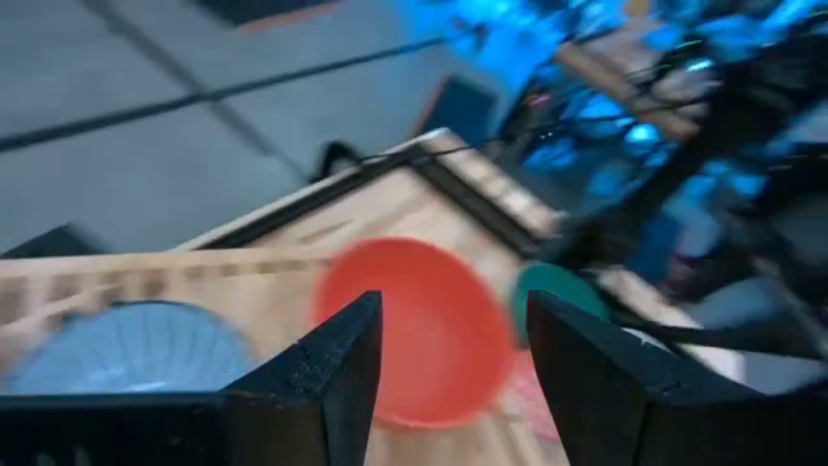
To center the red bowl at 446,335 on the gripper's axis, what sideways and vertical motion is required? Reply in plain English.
In the gripper frame, pointing the fingers straight at the red bowl at 446,335 calls for a shift of 1.4 centimetres right and 14.5 centimetres down.

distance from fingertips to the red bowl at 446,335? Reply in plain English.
The separation between the fingertips and the red bowl at 446,335 measures 25.6 centimetres.

